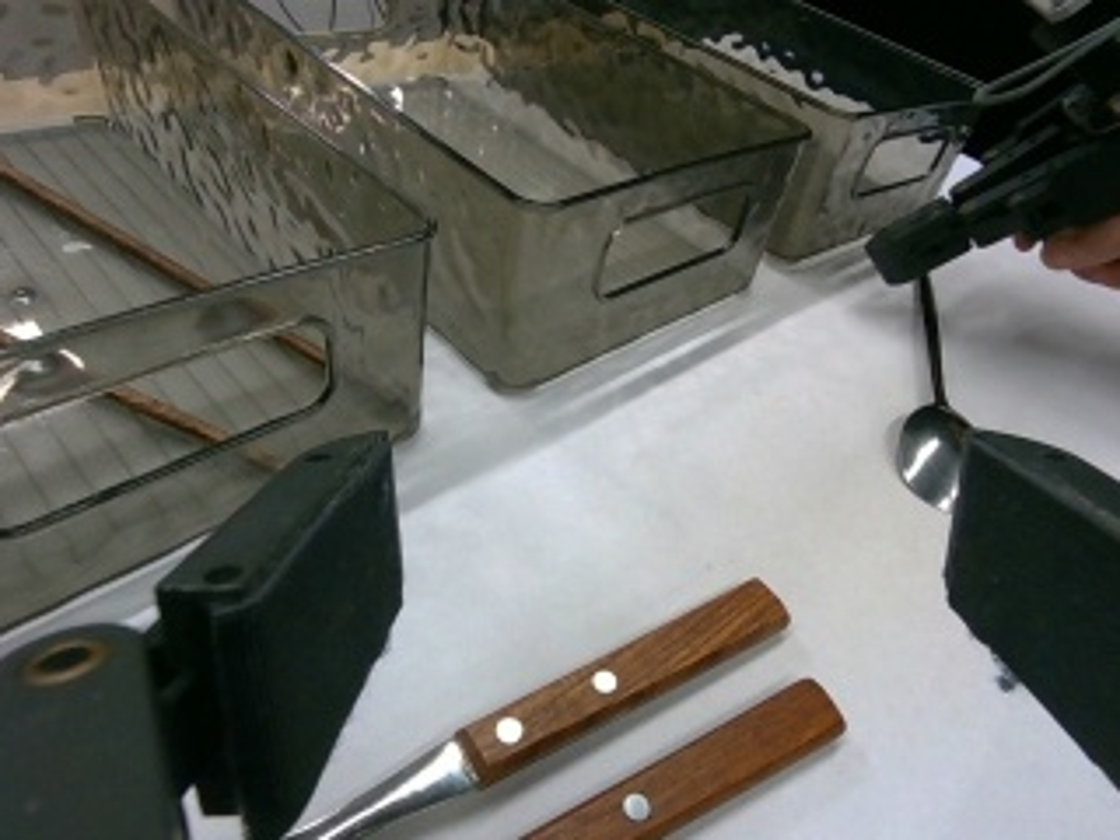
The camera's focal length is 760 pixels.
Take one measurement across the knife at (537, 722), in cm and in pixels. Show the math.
Physical size ~ 1.3 cm
Opposite edges: (524, 698), (553, 750)
Size in the image = sqrt((553 - 524)**2 + (750 - 698)**2) = 60 px
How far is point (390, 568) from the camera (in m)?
0.094
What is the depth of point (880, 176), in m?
0.377
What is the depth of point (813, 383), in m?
0.311
